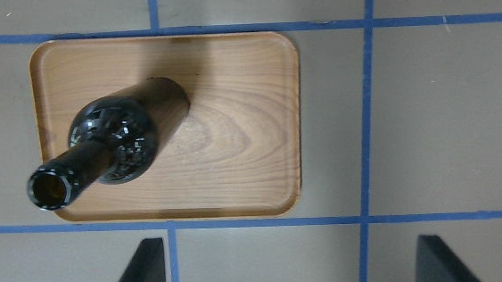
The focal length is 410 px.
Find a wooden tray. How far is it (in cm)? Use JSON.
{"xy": [230, 163], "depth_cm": 50.1}
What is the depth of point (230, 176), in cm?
50.4
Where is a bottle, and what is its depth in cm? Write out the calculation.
Pixel: (121, 130)
Opposite edges: (90, 103), (122, 182)
Span in the image = √((122 − 90)² + (182 − 103)²) = 85 px
True span ≈ 6.9 cm
Depth = focal length × true span ÷ span in the image = 410 × 6.9 ÷ 85 = 33.3 cm
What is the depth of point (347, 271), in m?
0.529
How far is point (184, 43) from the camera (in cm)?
47.4
